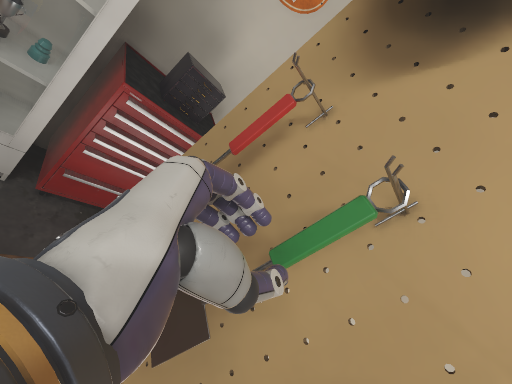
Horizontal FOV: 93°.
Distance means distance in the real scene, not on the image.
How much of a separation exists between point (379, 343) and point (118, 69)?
1.471 m

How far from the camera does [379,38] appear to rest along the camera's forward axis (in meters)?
0.313

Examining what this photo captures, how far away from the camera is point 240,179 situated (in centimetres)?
18.2

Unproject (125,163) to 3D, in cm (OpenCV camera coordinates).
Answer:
(-75.6, -16.5, 139.8)

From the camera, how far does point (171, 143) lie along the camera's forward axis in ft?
4.503

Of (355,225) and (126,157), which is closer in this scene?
(355,225)

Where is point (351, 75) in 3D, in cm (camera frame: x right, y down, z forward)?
(12.7, -15.5, 32.1)

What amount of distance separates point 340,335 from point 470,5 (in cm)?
36.8

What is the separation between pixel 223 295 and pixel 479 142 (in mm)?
253

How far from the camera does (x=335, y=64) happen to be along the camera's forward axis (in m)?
0.340

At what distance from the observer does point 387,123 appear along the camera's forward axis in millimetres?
267

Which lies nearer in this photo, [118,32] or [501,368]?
[501,368]

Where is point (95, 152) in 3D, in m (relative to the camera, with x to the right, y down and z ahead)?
(-0.842, -0.207, 1.267)

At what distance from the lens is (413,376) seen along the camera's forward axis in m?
0.185

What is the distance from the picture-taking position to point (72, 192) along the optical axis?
144.3 centimetres

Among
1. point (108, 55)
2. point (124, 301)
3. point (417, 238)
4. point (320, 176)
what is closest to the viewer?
point (124, 301)

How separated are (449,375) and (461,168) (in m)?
0.164

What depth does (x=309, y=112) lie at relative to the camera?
33.7cm

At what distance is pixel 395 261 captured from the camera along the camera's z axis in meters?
0.218

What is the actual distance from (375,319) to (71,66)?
1380mm

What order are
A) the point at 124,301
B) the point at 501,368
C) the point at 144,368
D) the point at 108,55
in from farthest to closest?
the point at 108,55 > the point at 144,368 > the point at 501,368 > the point at 124,301

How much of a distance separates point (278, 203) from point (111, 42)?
61.28 inches

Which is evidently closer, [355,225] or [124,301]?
[124,301]
